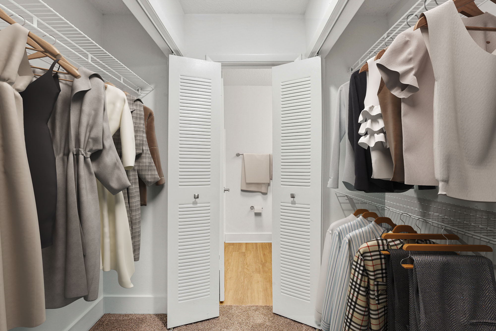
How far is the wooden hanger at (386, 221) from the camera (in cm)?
135.4
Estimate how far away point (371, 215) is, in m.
1.503
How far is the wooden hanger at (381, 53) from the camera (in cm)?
97.7
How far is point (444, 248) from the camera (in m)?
0.919
